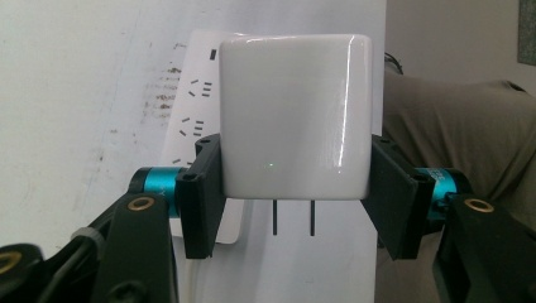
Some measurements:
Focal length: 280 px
Which horizontal direction in the image must a gripper holding the power strip go to deliver it to the white charger block at (x=296, y=82), left or right?
Answer: right
If the white charger block at (x=296, y=82) got shoved away from the power strip, would it move to the right from the camera's view?
Answer: yes
